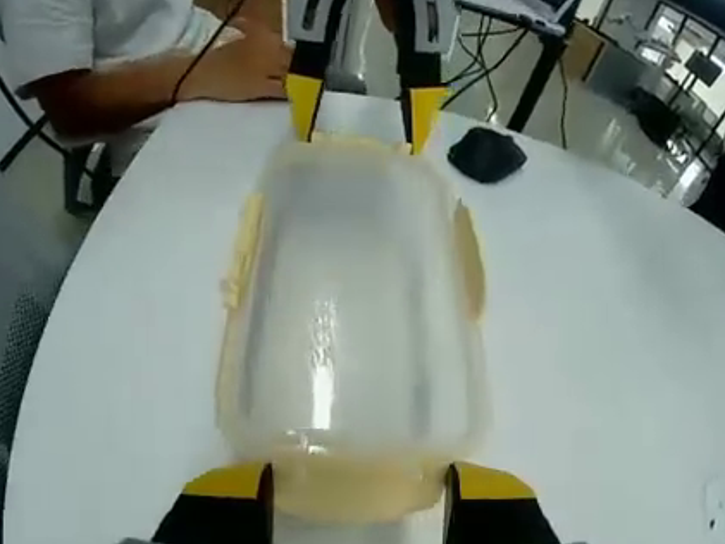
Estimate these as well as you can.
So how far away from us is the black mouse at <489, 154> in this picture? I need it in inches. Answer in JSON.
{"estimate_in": 13.3}

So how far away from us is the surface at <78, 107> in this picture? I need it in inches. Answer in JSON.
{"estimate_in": 14.6}

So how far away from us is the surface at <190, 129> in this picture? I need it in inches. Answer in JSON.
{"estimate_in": 12.7}

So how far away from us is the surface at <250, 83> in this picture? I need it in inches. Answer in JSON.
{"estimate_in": 13.7}

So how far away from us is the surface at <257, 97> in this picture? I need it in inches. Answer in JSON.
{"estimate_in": 14.3}

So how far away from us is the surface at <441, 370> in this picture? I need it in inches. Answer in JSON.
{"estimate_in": 8.4}

